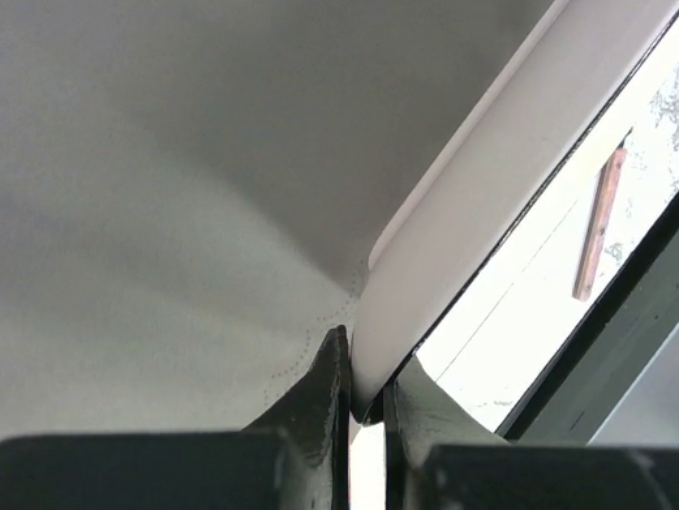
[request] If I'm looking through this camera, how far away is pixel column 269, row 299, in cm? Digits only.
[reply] 23.1
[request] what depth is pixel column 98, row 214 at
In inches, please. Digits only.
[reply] 7.3
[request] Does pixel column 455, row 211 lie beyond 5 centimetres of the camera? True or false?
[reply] true
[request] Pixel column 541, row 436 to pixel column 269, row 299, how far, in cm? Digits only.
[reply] 31.7
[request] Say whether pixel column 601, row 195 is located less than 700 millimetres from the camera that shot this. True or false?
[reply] true
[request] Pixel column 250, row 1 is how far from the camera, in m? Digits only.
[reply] 0.174
